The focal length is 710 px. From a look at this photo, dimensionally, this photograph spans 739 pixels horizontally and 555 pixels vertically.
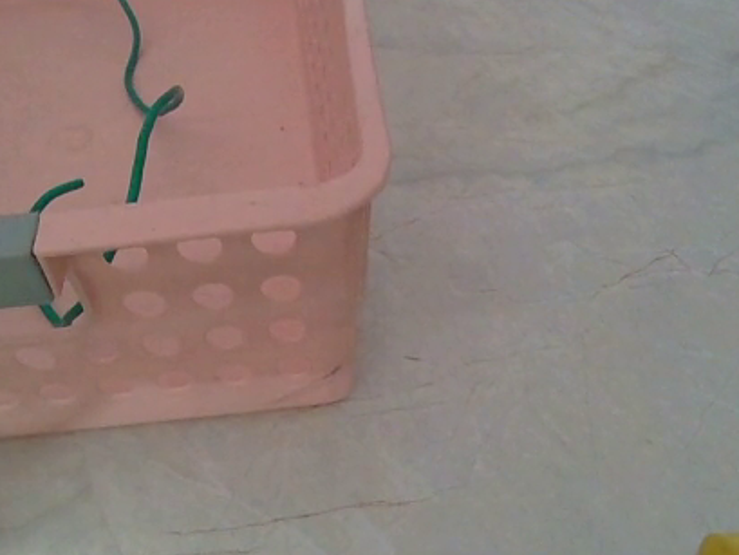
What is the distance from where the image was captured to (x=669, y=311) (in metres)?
0.217

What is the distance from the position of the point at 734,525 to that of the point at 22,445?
0.597ft

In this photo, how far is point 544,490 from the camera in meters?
0.177

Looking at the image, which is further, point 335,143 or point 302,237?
point 335,143

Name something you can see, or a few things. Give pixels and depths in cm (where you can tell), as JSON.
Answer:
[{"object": "green cable", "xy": [134, 44]}, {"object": "pink basket", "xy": [358, 141], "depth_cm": 14.2}]

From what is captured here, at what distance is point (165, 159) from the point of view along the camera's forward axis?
0.264 m

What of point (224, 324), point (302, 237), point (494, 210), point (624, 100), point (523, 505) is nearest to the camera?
point (302, 237)

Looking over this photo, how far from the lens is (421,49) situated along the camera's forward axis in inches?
12.61

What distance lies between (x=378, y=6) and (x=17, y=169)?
7.31 inches

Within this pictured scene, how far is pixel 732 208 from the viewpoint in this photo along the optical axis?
0.812 feet

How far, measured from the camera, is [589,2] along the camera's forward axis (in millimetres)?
347

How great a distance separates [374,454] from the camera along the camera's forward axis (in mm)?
184

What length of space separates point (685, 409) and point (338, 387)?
9.3cm

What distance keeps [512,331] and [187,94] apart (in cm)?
17.0

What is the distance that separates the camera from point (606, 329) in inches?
8.34

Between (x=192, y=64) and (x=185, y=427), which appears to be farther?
(x=192, y=64)

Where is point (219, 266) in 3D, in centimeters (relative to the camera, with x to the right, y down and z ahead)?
(-2.9, -0.2, 13.4)

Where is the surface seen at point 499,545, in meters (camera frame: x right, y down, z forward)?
(0.031, 0.063, 0.168)
